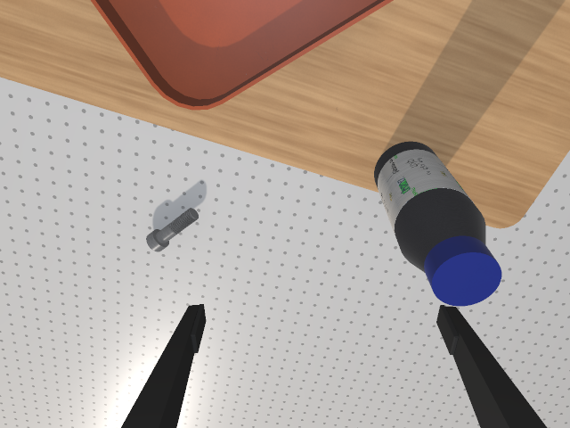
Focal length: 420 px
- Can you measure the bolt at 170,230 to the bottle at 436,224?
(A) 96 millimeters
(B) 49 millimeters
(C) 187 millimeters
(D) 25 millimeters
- (C)
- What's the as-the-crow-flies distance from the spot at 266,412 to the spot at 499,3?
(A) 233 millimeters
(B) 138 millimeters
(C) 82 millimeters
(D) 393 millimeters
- (D)
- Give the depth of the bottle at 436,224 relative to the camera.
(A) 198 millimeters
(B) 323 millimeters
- (A)
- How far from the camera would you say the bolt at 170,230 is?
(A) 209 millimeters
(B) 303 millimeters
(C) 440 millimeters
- (B)
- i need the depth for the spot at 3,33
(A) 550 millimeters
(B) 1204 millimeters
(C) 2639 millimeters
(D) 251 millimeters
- (D)
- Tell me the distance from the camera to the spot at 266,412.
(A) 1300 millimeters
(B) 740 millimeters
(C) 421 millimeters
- (C)
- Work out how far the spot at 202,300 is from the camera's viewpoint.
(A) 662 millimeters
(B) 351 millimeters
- (B)
